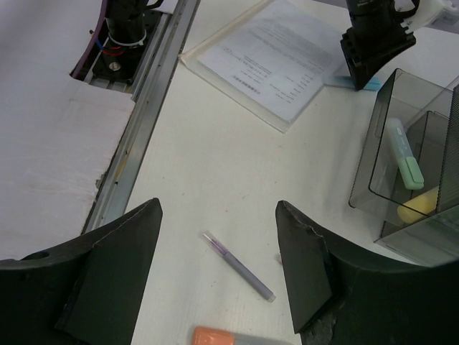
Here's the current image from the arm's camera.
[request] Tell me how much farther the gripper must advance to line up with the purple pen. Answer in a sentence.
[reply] Depth-wise, along the approach, the purple pen lies in front of the fingers by 5.5 centimetres.
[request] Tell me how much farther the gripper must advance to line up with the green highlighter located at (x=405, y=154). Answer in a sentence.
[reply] Depth-wise, along the approach, the green highlighter located at (x=405, y=154) lies in front of the fingers by 19.2 centimetres.
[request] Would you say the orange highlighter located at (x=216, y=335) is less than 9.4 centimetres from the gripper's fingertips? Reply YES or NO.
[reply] NO
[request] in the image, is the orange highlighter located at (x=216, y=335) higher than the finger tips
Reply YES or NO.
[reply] NO.
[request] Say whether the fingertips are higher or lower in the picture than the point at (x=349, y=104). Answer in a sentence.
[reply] In the picture, the fingertips appear lower than the point at (x=349, y=104).
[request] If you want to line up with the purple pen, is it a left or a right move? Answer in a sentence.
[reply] Aligning the TCP with the purple pen requires a shift to the right.
